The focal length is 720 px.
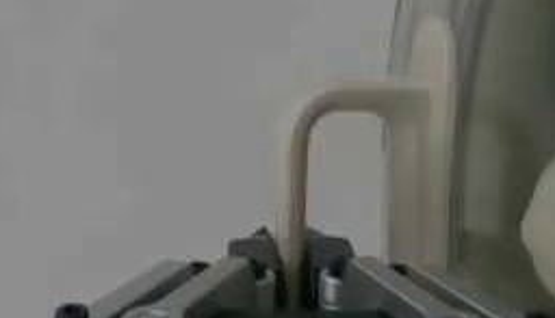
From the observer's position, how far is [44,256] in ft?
1.626

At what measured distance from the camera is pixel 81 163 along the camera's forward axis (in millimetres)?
487

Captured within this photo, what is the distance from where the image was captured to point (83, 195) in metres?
0.491

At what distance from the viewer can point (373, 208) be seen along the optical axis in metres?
0.515

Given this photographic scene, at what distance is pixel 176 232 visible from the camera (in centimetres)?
50.4

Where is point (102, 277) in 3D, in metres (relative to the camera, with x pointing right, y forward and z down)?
(-0.121, 0.504, 0.081)

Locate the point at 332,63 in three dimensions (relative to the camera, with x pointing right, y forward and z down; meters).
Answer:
(0.038, 0.495, -0.067)

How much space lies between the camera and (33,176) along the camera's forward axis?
1.592ft

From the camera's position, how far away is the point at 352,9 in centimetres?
48.9

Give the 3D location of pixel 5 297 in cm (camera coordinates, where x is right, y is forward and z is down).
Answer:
(-18.7, 49.7, 9.3)

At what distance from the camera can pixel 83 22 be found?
18.52 inches

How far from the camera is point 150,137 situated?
489mm
